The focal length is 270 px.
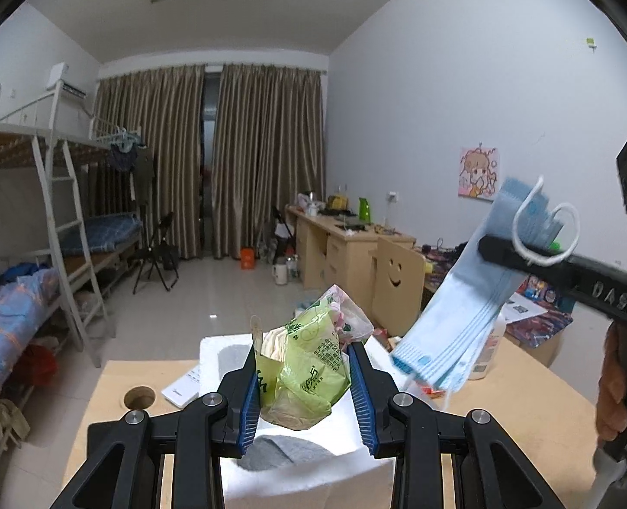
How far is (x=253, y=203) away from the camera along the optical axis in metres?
3.38

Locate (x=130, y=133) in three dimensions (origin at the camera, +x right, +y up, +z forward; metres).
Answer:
(-2.133, 1.508, 2.384)

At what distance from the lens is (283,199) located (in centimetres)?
349.6

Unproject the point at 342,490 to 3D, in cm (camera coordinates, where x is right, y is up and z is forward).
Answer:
(2.0, -14.7, 11.7)

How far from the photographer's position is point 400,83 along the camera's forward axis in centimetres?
180.8

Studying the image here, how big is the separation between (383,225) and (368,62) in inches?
69.82

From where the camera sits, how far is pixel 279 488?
0.331 feet

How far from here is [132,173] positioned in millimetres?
2381

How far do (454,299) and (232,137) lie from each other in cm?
347.5

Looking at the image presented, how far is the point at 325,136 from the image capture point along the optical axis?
346.3cm

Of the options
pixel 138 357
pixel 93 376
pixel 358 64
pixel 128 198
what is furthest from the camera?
pixel 128 198

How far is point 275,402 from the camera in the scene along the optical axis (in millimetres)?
90

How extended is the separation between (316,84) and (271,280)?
275.2 cm

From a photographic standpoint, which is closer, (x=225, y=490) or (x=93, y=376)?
(x=225, y=490)

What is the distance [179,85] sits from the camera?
8.703 feet

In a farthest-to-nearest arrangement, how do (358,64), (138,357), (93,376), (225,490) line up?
(358,64) > (138,357) > (93,376) > (225,490)

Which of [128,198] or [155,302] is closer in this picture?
[155,302]

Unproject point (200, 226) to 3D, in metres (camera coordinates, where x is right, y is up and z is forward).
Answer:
(-1.515, 0.401, 3.351)

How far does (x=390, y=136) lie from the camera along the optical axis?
2.05 meters

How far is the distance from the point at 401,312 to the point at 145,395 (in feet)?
3.18

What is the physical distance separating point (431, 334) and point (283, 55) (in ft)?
13.27

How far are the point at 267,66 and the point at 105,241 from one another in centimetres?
295.8

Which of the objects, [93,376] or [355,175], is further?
[355,175]
